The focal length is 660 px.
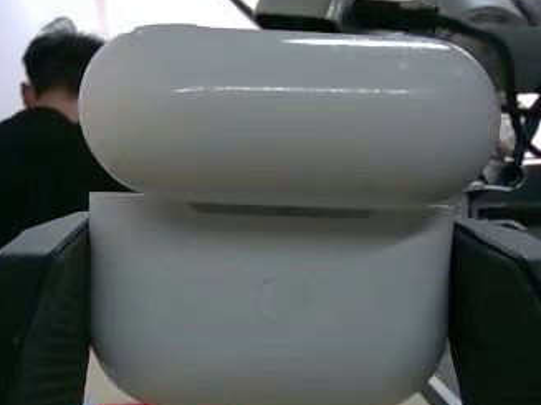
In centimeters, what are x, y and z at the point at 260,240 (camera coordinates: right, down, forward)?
(-0.2, 0.5, 8.8)

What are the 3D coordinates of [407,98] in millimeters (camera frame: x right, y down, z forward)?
(16, -12, 77)

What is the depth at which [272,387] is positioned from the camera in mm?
89

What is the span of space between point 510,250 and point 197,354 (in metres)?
0.043

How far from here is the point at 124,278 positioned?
8.9 centimetres

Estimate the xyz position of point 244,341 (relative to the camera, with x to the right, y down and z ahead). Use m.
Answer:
(-0.004, 0.019, 0.088)

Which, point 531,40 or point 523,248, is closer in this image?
point 523,248

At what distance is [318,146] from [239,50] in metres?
0.015

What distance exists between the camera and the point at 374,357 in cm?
8.8

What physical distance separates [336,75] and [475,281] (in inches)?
1.34

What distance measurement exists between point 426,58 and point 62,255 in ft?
0.167

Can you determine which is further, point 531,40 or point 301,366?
point 531,40

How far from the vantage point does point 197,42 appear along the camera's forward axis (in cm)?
8.0

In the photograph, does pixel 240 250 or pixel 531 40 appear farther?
pixel 531 40

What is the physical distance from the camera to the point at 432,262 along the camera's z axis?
0.090 m

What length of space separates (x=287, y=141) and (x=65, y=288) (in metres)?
0.033

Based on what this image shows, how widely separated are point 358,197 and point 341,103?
0.012 m

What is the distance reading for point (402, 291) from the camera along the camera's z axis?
8.9 cm

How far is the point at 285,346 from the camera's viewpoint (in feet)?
0.289

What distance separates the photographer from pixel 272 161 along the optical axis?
78 mm

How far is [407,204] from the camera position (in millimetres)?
83
